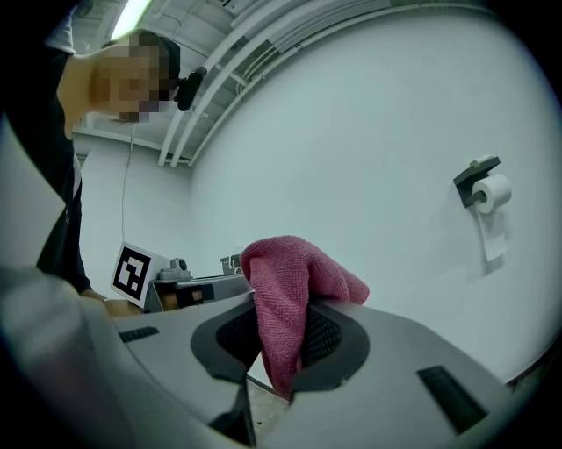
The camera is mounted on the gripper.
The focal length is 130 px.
Out of the spot at pixel (380, 272) and the spot at pixel (284, 331), the one further from the camera is the spot at pixel (380, 272).
In the real scene, the spot at pixel (170, 198) and the spot at pixel (187, 141) are separated by 87.8 centimetres, point to point.
The camera sees the spot at pixel (347, 141) at a depth of 45.8 centimetres.
The spot at pixel (187, 141) has a depth from the camera of 148.5 centimetres.
The spot at pixel (295, 255) and the spot at pixel (347, 141) sit about 57.7 centimetres from each other.
The range from the camera to the spot at pixel (295, 255) is 8.9 centimetres.
The distance from the spot at pixel (225, 137) to the spot at pixel (380, 272) is 158.6 centimetres.
Seen from the camera, the spot at pixel (225, 137) lies at a depth of 113.1 centimetres.
